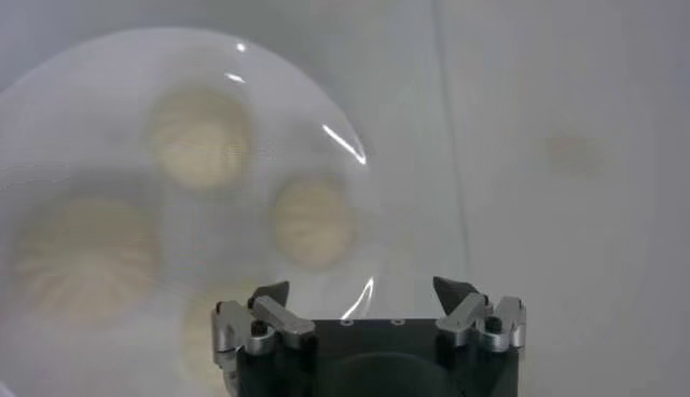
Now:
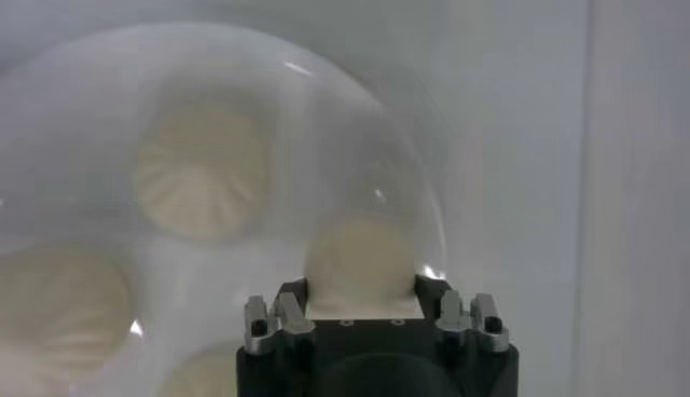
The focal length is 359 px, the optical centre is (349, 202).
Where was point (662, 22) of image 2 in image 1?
[526, 21]
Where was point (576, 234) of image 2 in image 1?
[495, 178]
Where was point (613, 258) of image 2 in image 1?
[523, 188]
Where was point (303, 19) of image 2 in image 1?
[279, 17]
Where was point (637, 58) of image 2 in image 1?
[516, 46]
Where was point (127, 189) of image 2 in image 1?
[153, 152]
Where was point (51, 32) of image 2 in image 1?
[72, 19]
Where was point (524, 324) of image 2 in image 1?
[470, 249]
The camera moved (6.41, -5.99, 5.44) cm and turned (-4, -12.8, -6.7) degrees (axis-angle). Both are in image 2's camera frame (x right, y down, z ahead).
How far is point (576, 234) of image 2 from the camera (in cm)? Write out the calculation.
Same point in image 1: (495, 178)
Lens distortion: small
Without the rotation = (495, 178) rotated by (4, 12.8, 6.7) degrees = (605, 173)
Parallax in y = 173 − 234 = -61 px
Pixels from centre = 173 − 202 = -29 px
Depth = (focal length × move down − pixels from centre × move ahead) ÷ parallax = (359 × (-5.99) − (-29) × 5.44) ÷ (-61) = (-2150.41 − (-157.76)) ÷ (-61) = -1992.65 ÷ (-61) = 32.7 cm
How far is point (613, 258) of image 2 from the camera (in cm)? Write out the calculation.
Same point in image 1: (523, 188)
Lens distortion: small
Without the rotation = (523, 188) rotated by (4, 12.8, 6.7) degrees = (639, 188)
Parallax in y = 188 − 258 = -70 px
Pixels from centre = 188 − 202 = -14 px
Depth = (focal length × move down − pixels from centre × move ahead) ÷ parallax = (359 × (-5.99) − (-14) × 5.44) ÷ (-70) = (-2150.41 − (-76.16)) ÷ (-70) = -2074.25 ÷ (-70) = 29.6 cm
